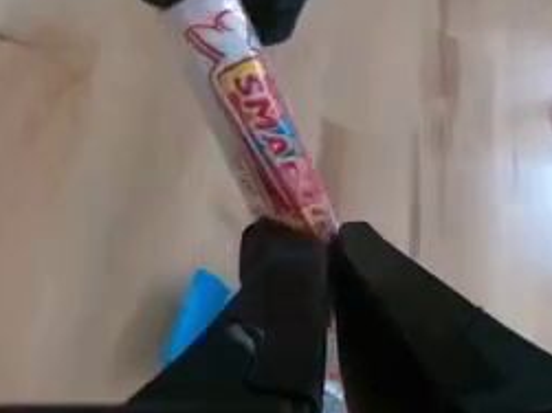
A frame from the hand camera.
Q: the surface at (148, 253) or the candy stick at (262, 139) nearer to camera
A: candy stick at (262, 139)
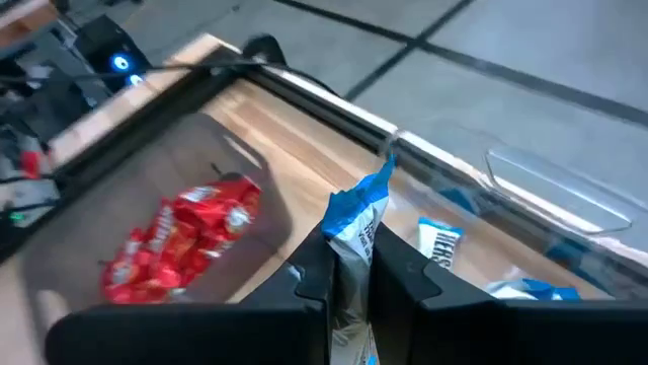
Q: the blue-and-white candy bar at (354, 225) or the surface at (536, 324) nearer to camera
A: surface at (536, 324)
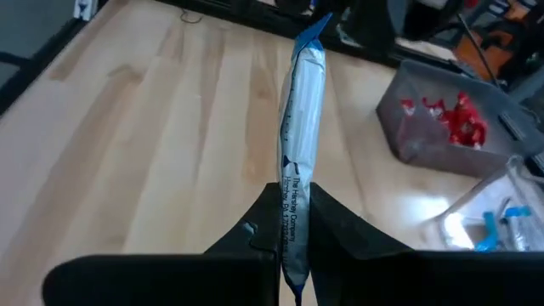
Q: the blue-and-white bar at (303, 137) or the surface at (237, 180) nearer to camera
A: blue-and-white bar at (303, 137)
